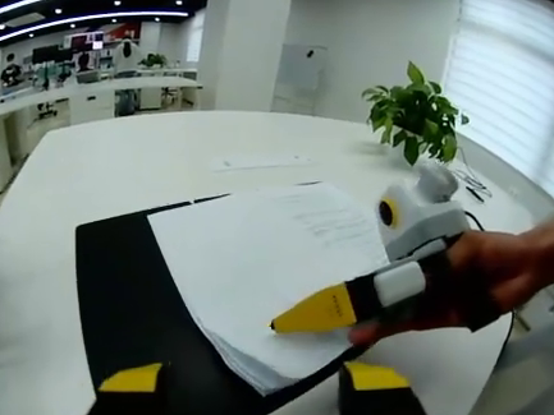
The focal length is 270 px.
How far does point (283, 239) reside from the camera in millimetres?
364

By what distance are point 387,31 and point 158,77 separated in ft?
8.410

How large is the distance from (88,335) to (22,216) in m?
0.295

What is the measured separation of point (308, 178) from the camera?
0.589 m

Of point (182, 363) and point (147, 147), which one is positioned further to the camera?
point (147, 147)

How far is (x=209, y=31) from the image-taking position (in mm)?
2522

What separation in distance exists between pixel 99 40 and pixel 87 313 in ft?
17.316

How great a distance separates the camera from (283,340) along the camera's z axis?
22.9 cm

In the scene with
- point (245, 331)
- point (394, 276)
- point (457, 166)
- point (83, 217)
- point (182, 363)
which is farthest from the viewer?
point (457, 166)

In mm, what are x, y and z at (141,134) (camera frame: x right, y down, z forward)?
(-383, -223, 692)

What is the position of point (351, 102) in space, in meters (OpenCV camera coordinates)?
(0.859, -1.221, 2.871)

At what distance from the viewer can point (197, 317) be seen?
0.769 feet

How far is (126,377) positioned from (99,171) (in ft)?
1.675

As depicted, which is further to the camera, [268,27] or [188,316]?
[268,27]

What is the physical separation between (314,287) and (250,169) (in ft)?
1.127

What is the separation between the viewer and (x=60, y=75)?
3.546 meters

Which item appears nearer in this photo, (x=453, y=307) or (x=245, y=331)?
(x=453, y=307)

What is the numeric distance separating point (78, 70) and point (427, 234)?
4553 millimetres

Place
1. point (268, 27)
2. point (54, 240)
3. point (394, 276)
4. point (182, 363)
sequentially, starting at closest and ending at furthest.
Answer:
1. point (394, 276)
2. point (182, 363)
3. point (54, 240)
4. point (268, 27)

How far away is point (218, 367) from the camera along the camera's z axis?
0.642 feet

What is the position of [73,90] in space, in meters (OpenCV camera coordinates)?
(-1.772, -1.157, 1.758)

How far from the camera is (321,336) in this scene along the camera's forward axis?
0.235 meters

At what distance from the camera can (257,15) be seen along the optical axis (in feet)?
7.738
